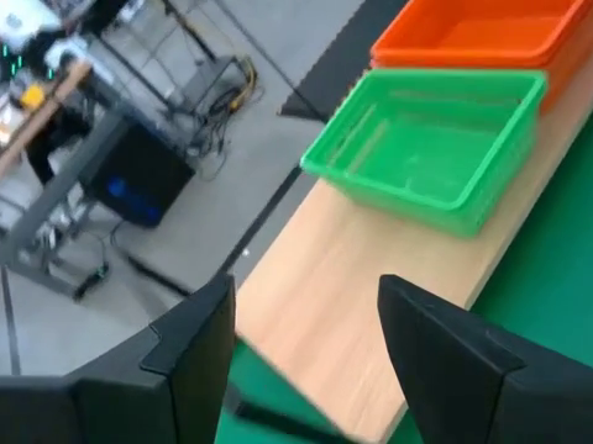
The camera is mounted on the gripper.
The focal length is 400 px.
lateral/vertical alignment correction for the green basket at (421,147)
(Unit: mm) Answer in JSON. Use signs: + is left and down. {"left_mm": -124, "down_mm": 0}
